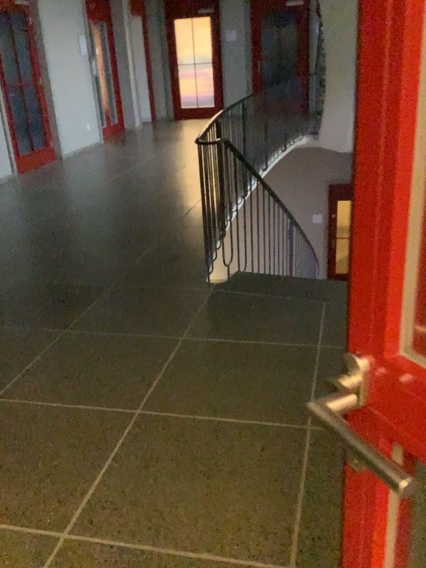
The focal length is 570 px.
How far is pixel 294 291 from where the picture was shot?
3.51 metres

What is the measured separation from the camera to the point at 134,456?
2157 millimetres

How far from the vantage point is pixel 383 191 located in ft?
1.78

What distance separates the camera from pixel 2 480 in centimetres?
207

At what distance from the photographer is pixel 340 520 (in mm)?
1433

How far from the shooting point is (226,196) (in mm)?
3604

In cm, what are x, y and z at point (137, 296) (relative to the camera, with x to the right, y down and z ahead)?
(-48, 8, 359)

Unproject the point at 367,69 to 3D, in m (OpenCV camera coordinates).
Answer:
(0.14, -0.19, 0.52)

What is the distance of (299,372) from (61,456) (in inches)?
44.0

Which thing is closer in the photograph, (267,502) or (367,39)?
(367,39)

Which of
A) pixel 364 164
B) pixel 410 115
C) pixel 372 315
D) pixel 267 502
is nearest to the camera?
pixel 410 115

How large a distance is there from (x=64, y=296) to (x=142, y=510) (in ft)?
6.62

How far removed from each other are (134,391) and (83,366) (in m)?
0.37

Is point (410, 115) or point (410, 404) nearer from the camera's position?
point (410, 115)

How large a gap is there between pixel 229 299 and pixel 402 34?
300cm

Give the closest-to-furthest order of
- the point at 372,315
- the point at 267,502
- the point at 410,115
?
1. the point at 410,115
2. the point at 372,315
3. the point at 267,502

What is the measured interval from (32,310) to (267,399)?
5.64 ft

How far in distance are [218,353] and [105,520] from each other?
3.81 feet

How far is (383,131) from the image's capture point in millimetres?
523

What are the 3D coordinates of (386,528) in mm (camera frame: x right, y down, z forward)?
(211, 299, 695)

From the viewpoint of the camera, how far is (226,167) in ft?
12.1

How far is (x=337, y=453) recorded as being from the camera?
2.03m

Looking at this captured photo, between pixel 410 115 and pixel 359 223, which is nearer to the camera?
pixel 410 115
